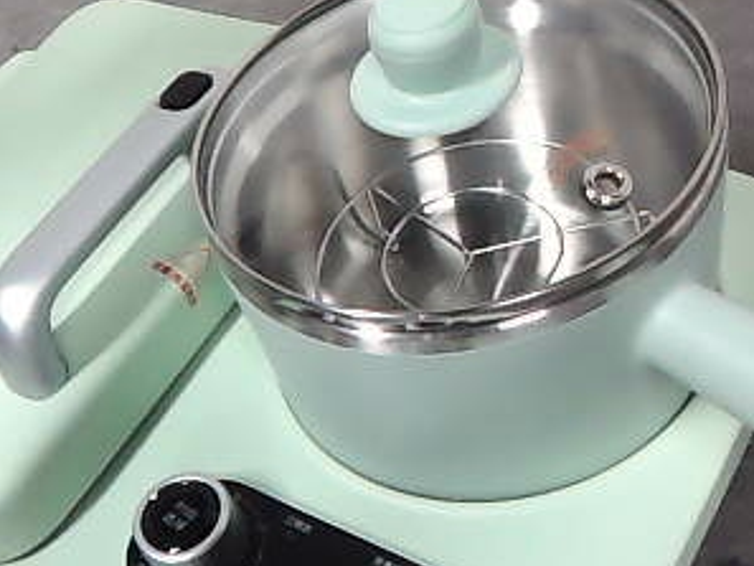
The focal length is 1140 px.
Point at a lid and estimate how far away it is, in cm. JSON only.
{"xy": [470, 140], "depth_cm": 32.4}
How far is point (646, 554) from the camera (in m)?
0.34
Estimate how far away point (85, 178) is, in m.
0.40
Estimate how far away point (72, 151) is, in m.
0.47
